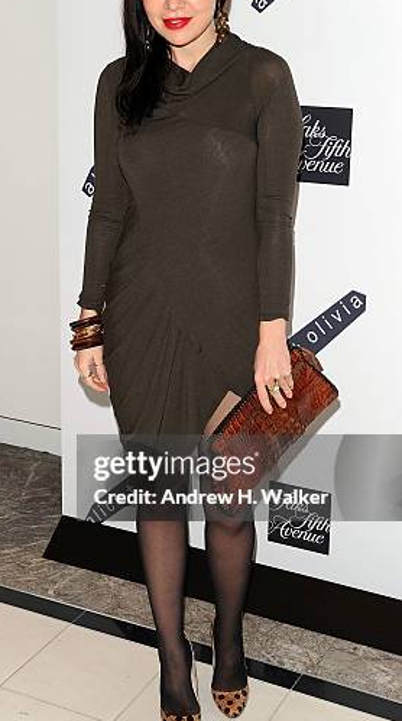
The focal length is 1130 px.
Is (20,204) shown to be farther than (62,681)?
Yes

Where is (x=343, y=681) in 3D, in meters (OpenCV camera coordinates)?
(0.34, 0.75, 2.69)

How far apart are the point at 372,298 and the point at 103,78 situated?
2.70ft

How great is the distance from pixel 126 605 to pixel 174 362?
3.08ft

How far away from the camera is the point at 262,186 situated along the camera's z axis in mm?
2178

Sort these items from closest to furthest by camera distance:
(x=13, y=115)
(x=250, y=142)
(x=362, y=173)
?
(x=250, y=142)
(x=362, y=173)
(x=13, y=115)

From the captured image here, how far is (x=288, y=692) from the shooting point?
8.64 ft

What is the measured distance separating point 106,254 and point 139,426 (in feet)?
1.20

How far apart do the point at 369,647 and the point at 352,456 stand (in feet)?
1.57

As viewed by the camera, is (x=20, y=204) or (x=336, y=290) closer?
(x=336, y=290)

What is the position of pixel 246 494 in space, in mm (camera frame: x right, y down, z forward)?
(95, 278, 2361)

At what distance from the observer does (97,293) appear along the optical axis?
2.38 m

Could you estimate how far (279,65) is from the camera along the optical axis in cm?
219

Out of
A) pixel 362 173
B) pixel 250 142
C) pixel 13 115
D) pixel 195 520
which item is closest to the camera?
pixel 250 142

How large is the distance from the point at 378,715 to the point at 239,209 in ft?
3.91

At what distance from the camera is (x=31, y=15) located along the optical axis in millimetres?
3474

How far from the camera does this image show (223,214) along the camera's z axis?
221cm

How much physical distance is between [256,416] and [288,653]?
793 mm

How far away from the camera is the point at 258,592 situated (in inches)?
117

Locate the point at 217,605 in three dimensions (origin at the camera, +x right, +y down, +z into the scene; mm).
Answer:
(37, 539, 2506)

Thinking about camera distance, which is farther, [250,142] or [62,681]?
[62,681]

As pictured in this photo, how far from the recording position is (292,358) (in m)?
2.29

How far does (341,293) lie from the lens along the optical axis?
2677mm
